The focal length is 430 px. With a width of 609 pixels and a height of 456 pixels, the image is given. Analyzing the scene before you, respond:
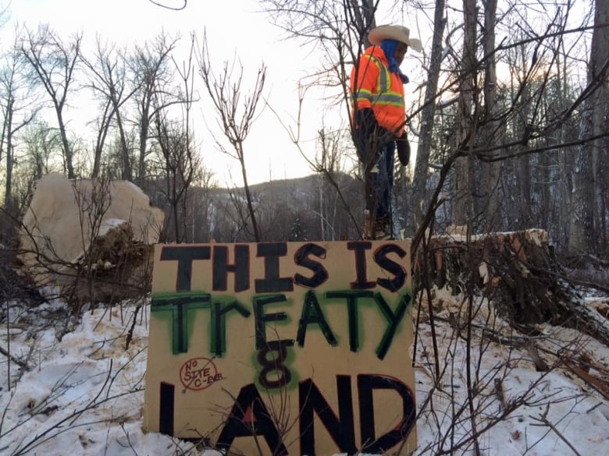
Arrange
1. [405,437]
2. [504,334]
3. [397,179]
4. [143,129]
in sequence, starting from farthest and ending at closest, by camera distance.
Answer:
[143,129] → [397,179] → [504,334] → [405,437]

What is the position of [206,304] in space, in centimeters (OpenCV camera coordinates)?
(-45, 36, 200)

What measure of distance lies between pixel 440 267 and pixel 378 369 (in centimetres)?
185

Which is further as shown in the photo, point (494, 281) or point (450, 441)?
point (494, 281)

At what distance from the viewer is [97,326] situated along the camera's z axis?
333 centimetres

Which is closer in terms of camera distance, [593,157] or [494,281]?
[494,281]

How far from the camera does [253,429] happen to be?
1.77 metres

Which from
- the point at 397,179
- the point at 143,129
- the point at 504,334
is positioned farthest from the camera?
the point at 143,129

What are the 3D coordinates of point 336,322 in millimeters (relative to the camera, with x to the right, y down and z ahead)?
(149, 435, 1986)

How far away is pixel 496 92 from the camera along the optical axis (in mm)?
3648

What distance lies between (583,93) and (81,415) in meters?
2.77

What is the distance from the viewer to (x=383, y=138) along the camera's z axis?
7.66 feet

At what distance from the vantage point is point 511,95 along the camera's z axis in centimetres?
255

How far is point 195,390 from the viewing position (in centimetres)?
193

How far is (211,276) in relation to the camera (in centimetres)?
204

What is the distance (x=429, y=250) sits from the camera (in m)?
2.49

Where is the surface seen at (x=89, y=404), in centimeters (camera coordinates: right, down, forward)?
(-106, 88, 213)

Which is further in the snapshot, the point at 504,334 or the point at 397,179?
the point at 397,179

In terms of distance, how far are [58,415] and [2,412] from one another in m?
0.28

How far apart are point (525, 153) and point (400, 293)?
0.85m

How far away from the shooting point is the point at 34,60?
2209 centimetres

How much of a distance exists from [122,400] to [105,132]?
22.5 m

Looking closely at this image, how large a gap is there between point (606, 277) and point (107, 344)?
6.71 m
